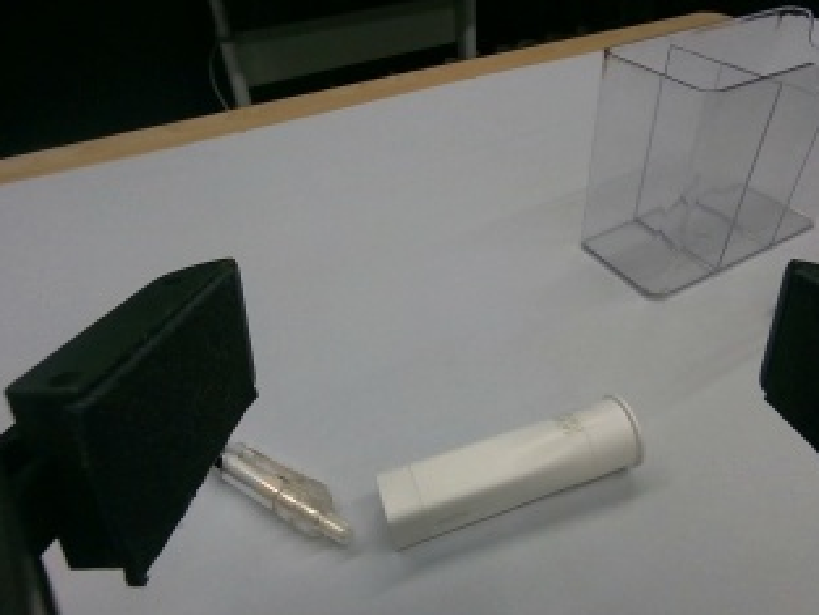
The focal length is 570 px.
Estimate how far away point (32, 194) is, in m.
0.369
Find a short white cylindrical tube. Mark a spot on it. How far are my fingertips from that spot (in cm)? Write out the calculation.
Where the fingertips would meet: at (516, 319), depth: about 11.2 cm
Short white cylindrical tube: at (508, 469), depth: about 18.4 cm
Ahead = object depth - fingertip depth = 18.4 - 11.2 = 7.2 cm
Right of the fingertips: about 0.4 cm
Down from the fingertips: about 5.0 cm
Distance = sqrt(ahead^2 + right^2 + down^2) = sqrt(7.2^2 + 0.4^2 + 5.0^2) = 8.8 cm
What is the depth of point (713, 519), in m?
0.191
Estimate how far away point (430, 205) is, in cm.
34.8
